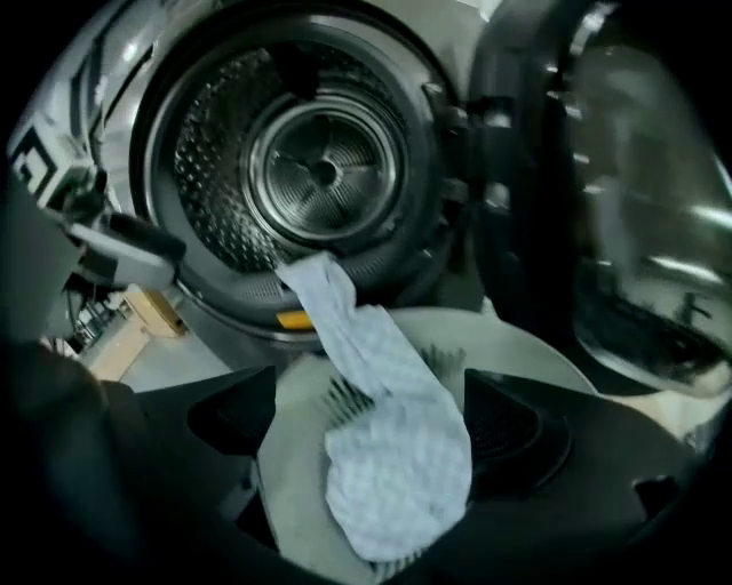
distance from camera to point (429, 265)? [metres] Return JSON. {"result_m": 0.215}
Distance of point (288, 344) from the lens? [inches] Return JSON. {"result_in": 10.9}
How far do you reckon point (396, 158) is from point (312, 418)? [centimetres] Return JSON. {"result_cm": 67.9}
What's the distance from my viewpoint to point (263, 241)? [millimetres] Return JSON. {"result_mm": 559}
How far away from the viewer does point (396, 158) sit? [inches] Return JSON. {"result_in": 18.7}
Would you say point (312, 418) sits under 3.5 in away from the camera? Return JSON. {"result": false}
